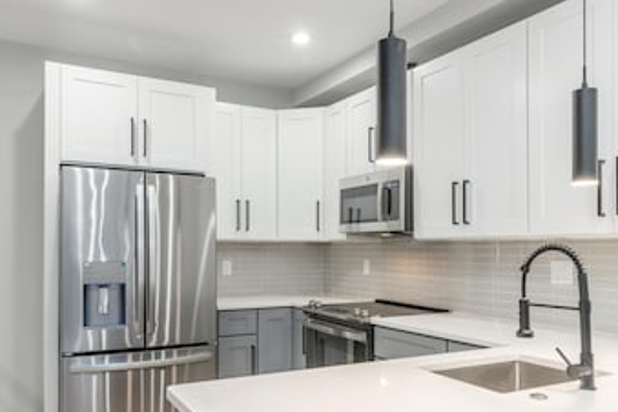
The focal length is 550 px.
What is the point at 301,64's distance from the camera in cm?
417

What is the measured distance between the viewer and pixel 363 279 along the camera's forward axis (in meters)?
4.29

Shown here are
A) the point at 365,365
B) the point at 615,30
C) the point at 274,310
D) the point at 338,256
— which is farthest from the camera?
the point at 338,256

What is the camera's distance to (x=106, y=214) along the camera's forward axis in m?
3.19

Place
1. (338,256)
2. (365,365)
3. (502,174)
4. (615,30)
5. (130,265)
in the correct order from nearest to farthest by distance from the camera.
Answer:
(365,365), (615,30), (502,174), (130,265), (338,256)

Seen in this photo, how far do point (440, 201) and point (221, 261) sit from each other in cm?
196

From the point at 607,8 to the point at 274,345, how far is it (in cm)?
274

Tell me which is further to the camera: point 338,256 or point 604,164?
point 338,256

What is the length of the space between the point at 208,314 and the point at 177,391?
6.48 ft

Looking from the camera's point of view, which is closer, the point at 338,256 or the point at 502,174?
the point at 502,174

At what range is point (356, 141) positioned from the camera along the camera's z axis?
12.6ft

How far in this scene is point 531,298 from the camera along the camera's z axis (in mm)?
2956

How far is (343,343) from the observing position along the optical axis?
129 inches

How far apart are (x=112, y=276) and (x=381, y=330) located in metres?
1.57

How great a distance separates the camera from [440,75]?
3.11m

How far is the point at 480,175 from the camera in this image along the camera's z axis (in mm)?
2832

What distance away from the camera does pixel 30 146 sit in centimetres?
377

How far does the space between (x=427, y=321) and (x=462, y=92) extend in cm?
124

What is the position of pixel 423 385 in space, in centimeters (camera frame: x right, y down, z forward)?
(33, 52, 156)

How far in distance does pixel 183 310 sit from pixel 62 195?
959mm

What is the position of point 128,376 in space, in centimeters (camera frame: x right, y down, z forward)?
(-105, 100, 319)

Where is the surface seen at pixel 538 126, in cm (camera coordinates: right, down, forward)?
(104, -35, 251)

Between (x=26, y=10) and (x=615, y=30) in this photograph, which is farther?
(x=26, y=10)
